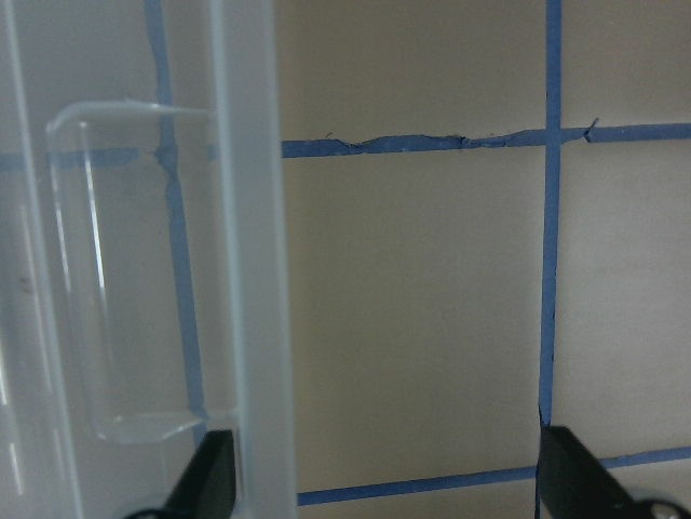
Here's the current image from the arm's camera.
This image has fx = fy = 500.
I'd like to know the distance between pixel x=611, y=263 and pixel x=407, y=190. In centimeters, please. 15.2 cm
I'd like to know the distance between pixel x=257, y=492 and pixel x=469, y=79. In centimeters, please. 30.8 cm
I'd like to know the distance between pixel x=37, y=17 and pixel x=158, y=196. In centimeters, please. 11.6 cm
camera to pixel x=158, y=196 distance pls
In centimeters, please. 30.1 cm
